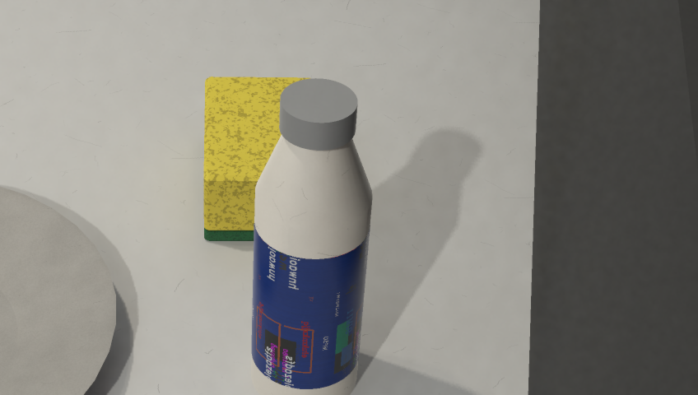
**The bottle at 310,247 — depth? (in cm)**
approx. 57.2cm

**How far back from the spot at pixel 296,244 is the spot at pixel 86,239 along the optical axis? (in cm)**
approx. 11.3cm

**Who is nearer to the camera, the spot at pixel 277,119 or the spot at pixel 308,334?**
the spot at pixel 308,334

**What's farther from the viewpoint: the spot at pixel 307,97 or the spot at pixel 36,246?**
the spot at pixel 36,246

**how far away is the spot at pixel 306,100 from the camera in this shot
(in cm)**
approx. 55.6cm

